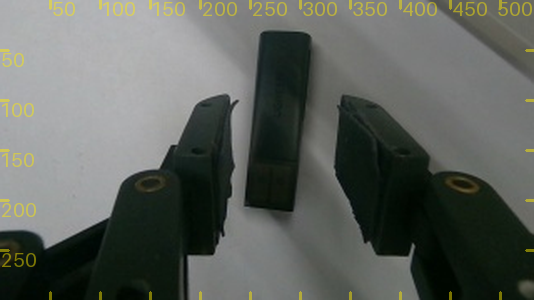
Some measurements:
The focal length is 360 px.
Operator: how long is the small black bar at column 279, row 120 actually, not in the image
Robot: 2.4 inches
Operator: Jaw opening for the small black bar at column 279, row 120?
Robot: 0.6 inches
